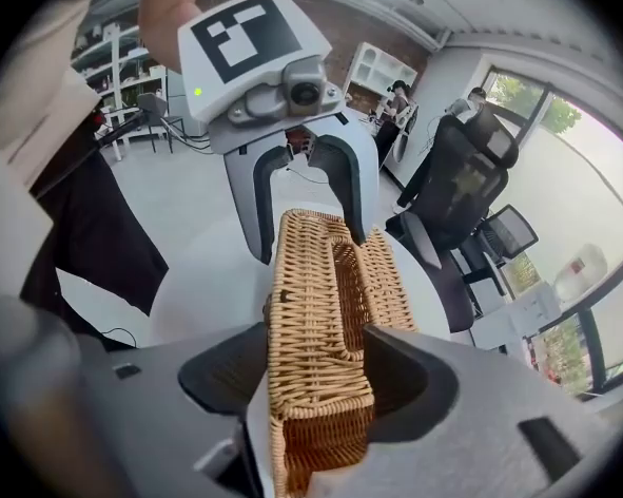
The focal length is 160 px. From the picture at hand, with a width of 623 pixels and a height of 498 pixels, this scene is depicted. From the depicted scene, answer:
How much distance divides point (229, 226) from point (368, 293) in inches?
9.81

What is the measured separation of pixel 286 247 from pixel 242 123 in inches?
3.99

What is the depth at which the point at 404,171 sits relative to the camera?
2.50 m

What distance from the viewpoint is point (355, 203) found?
0.12m

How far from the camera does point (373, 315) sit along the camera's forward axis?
0.412 ft

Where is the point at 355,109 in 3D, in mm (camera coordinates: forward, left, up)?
(2252, -795, 2536)

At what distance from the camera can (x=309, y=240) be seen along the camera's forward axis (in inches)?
5.86

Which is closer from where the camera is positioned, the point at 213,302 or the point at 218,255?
the point at 213,302

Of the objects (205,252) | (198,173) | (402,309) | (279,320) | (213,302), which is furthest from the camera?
(198,173)

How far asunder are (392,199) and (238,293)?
2547 millimetres

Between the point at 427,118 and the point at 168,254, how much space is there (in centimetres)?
379.4

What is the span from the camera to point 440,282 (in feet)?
1.99

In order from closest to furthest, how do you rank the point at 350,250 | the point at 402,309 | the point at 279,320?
1. the point at 279,320
2. the point at 402,309
3. the point at 350,250

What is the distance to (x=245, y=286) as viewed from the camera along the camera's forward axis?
216 millimetres

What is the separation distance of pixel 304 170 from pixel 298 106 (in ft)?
6.88

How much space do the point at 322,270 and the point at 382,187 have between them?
2728 millimetres

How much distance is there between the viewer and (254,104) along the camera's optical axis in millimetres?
78

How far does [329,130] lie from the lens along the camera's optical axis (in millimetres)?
102

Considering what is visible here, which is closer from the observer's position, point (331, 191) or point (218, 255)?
point (218, 255)

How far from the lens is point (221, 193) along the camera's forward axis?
1.40 meters

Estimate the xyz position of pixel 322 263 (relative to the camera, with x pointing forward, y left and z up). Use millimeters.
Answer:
(137, -9, -12)

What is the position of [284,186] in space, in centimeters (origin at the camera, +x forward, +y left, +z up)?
(160.8, 29.3, 66.9)

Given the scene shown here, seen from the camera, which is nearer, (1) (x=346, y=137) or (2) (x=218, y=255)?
(1) (x=346, y=137)
